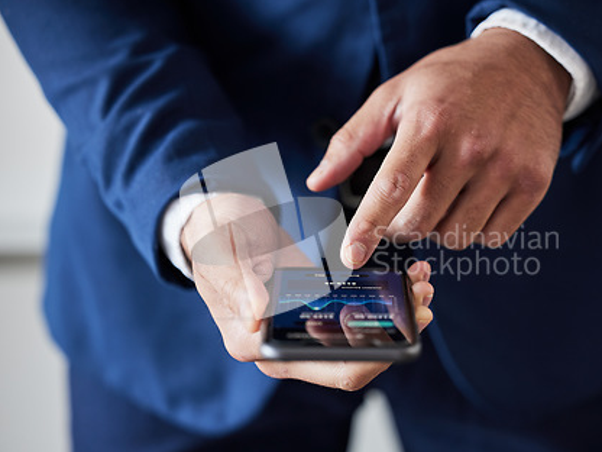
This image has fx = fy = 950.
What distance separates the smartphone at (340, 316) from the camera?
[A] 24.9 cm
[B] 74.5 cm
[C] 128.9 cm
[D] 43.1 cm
D
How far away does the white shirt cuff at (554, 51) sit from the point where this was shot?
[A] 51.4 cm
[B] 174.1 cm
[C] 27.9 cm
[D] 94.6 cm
A
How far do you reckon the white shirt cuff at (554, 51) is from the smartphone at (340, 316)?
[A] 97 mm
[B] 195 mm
B
